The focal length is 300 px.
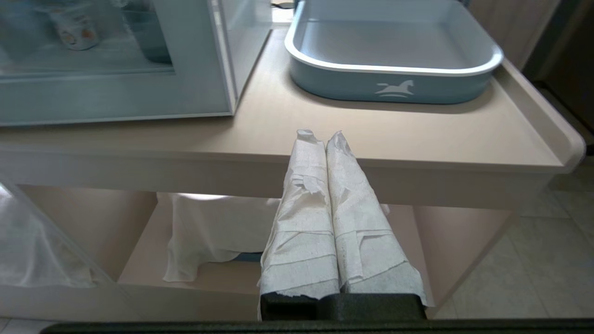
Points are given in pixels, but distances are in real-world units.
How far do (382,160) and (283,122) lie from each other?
0.500ft

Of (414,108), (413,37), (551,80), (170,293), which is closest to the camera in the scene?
(414,108)

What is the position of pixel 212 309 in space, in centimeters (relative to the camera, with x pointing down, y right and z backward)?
(40.5, -24.3, -86.2)

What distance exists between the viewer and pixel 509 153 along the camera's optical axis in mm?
397

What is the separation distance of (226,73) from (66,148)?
24.8 centimetres

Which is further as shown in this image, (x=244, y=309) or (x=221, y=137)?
(x=244, y=309)

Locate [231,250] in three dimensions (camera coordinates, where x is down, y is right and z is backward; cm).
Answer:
(21.3, -16.9, -77.4)

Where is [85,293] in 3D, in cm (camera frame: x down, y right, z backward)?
(36.2, -60.9, -86.1)

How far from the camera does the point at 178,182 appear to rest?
45.6cm

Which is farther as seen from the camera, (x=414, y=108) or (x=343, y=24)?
(x=343, y=24)

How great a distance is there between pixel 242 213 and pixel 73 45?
1.435 feet

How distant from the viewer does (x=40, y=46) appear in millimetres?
497

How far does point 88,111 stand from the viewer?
0.444 metres

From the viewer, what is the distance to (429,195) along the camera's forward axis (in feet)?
1.456

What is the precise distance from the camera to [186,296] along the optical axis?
81.2 centimetres

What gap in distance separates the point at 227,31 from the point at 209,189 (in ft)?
0.746

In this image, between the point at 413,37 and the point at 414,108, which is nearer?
the point at 414,108

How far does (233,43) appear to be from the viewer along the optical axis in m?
0.419

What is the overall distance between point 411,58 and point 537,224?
1.241 m

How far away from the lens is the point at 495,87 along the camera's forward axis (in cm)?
50.8

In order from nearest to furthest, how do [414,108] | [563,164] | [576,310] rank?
1. [563,164]
2. [414,108]
3. [576,310]

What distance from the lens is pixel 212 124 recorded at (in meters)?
0.443

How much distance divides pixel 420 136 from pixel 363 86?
4.51 inches
